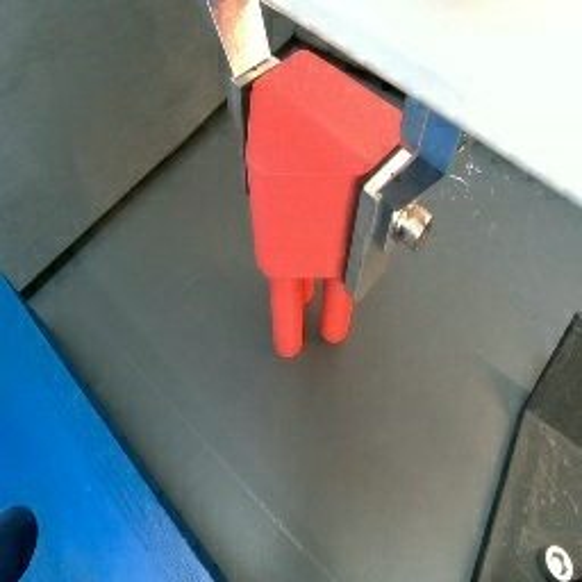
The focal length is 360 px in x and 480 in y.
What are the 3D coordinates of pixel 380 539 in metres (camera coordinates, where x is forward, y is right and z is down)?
(0.154, 0.042, 0.081)

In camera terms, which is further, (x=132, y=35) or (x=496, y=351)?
(x=132, y=35)

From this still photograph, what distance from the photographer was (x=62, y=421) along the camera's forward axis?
0.128 m

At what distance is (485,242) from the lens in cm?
22.5

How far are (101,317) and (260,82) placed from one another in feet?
0.453

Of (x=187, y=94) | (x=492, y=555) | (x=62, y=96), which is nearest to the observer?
(x=492, y=555)

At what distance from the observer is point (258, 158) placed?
0.122 metres

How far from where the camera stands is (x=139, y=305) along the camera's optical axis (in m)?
0.210

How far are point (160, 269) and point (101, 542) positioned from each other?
0.132 metres

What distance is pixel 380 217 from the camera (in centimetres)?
11.5

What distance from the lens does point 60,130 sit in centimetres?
21.6

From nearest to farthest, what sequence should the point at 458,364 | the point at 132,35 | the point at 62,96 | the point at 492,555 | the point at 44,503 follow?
the point at 44,503 < the point at 492,555 < the point at 458,364 < the point at 62,96 < the point at 132,35

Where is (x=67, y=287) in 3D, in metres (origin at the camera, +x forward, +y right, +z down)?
(0.217, -0.133, -0.003)

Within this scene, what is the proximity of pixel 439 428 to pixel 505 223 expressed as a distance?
0.123 meters

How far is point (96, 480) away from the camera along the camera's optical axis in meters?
0.119

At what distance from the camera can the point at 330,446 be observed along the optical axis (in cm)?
17.2

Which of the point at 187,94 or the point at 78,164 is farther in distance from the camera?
the point at 187,94

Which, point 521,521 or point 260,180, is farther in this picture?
point 521,521

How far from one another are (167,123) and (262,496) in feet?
0.664

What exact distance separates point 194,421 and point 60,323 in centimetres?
9.6

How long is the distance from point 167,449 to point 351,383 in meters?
0.096

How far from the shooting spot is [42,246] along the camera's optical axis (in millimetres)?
213

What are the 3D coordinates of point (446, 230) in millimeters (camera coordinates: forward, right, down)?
(230, 106, -31)
